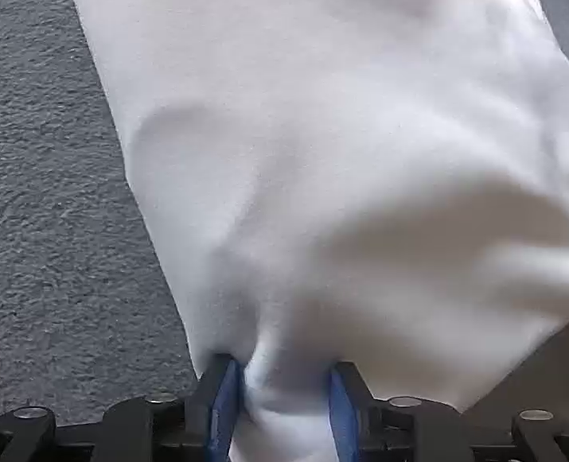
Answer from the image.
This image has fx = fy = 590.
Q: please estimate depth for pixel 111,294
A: About 17.7 cm.
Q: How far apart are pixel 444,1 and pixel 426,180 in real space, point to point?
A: About 9.3 cm.
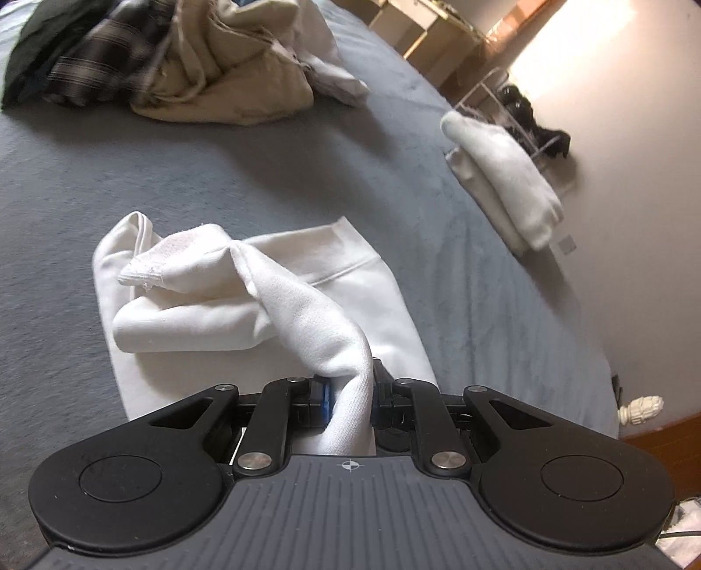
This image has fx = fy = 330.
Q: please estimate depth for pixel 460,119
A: About 50.3 cm.
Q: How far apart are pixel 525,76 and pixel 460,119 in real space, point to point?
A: About 124.9 cm.
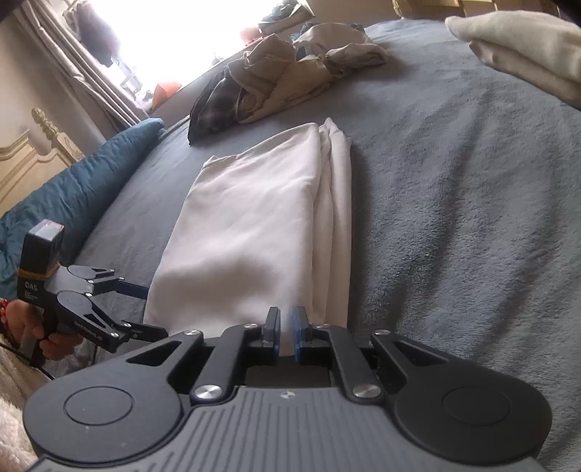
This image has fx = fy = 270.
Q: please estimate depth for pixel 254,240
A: About 23.1 cm.
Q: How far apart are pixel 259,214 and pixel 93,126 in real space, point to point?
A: About 198.4 cm.
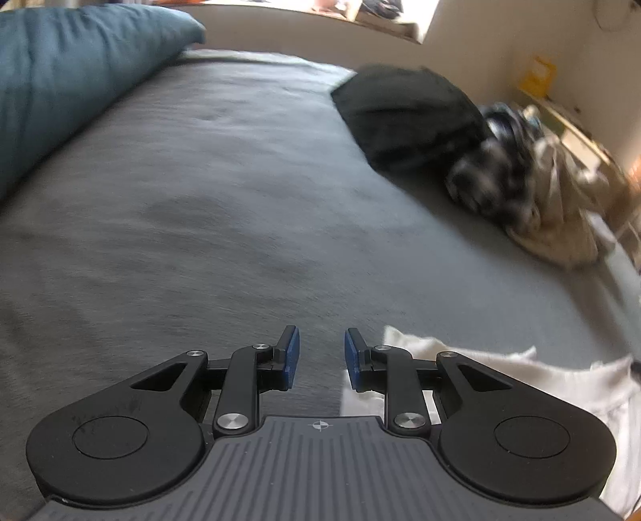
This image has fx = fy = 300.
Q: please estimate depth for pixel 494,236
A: About 36.0 cm.
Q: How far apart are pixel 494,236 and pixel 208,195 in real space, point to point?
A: About 35.7 cm.
